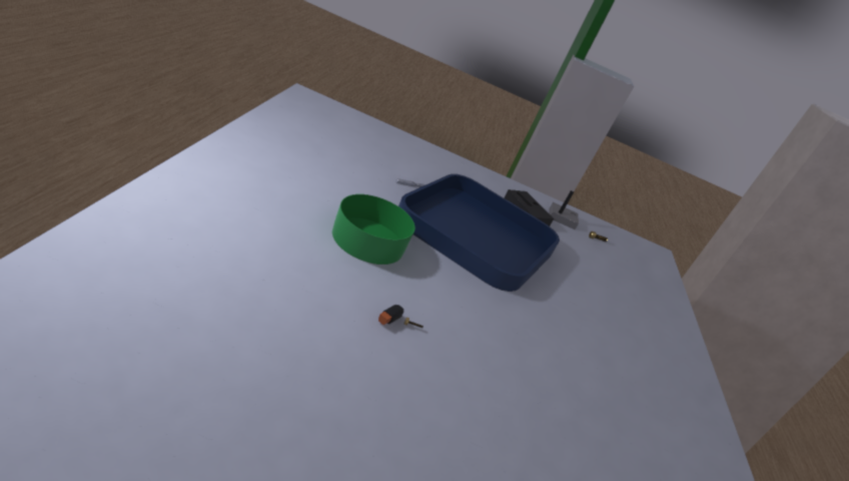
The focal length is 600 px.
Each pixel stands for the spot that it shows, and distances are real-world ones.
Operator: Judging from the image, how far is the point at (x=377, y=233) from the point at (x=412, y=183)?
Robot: 26 centimetres
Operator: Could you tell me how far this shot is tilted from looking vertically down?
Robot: 61 degrees
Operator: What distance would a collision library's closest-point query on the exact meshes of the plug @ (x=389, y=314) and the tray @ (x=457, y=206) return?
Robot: 23 centimetres
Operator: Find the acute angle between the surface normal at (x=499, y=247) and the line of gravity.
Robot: 0 degrees
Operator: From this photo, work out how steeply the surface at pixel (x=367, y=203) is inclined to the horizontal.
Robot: 89 degrees
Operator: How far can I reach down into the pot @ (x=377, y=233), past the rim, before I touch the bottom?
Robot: 5 centimetres
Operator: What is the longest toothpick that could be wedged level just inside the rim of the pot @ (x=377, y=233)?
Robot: 14 centimetres
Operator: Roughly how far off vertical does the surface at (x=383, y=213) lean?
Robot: 2 degrees
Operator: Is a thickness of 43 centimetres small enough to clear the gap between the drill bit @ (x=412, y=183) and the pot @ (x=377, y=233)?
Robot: No
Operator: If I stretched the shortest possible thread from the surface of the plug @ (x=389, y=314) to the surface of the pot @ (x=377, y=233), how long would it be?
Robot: 12 centimetres
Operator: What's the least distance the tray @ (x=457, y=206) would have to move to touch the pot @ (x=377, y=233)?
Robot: 4 centimetres
